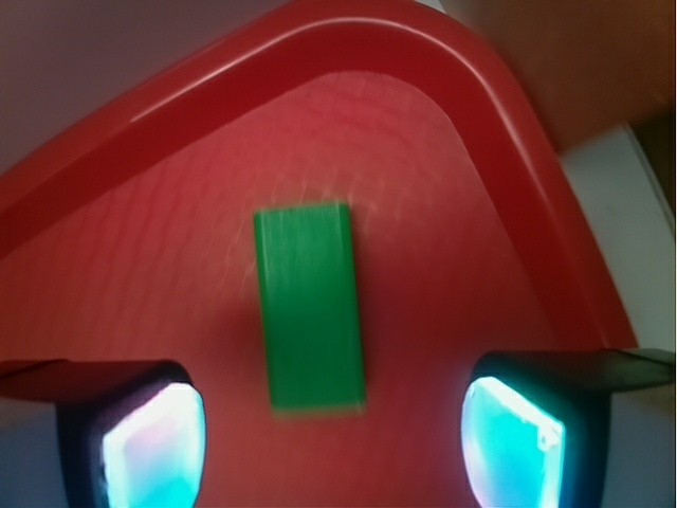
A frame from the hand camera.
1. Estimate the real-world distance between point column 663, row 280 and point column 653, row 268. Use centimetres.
0.8 cm.
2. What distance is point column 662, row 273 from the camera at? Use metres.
0.141 m.
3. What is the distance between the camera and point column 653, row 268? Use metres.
0.142 m.
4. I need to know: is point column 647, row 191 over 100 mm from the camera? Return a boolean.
True
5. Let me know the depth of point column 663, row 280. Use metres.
0.141 m.
